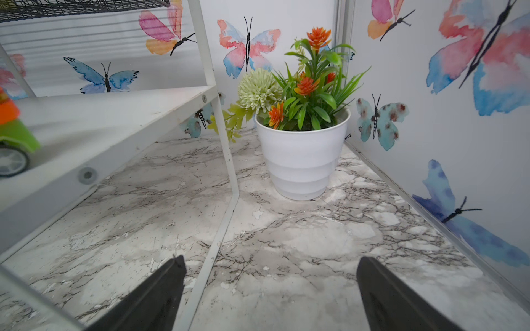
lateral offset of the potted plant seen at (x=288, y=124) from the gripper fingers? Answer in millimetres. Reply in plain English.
Just about 26 millimeters right.
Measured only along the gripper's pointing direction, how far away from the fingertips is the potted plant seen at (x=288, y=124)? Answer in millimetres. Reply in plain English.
Looks like 173 millimeters.
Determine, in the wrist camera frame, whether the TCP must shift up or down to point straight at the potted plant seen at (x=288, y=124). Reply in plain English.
The gripper should go up.
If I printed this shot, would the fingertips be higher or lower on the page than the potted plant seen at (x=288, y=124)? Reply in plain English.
In the shot, the fingertips appear lower than the potted plant seen at (x=288, y=124).
